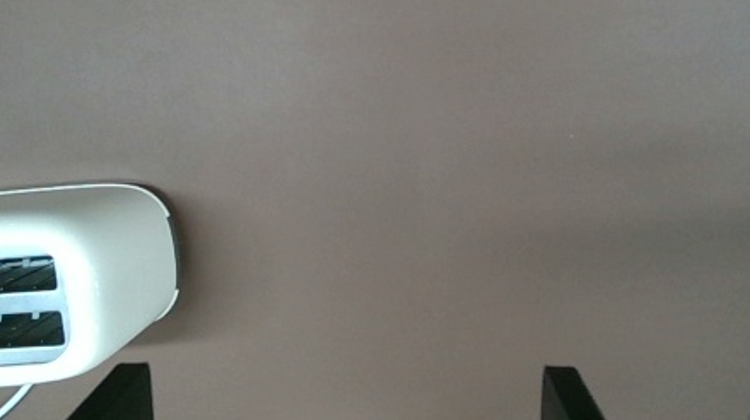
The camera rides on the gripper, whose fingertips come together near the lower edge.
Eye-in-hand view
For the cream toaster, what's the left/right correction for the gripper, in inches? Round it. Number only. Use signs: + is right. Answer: -11
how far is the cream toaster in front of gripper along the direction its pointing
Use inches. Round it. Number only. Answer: 13
